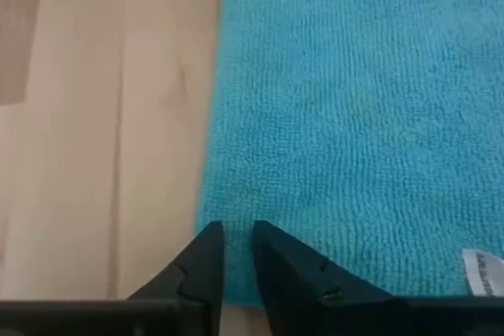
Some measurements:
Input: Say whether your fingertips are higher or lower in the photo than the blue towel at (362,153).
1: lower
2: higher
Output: 1: lower
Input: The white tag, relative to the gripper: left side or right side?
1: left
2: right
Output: 2: right
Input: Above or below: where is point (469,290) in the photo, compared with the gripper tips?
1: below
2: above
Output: 1: below
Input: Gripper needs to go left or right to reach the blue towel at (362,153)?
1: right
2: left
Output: 1: right
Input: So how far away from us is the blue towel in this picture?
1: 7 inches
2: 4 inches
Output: 2: 4 inches
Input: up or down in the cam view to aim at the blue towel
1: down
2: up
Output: 2: up
